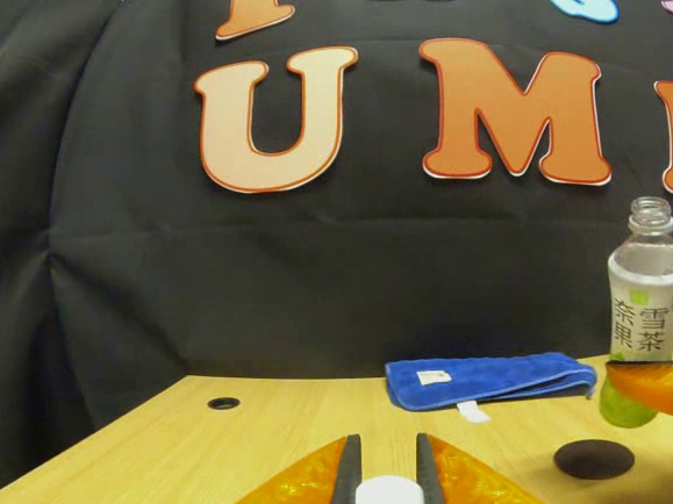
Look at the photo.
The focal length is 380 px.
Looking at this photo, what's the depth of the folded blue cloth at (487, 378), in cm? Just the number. 53.4
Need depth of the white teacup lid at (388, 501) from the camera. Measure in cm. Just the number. 9.1
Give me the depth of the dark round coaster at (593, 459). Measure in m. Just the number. 0.274
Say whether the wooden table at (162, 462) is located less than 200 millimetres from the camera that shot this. No
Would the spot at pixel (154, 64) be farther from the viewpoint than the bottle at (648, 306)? Yes
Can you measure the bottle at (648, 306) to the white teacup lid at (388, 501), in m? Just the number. 0.218
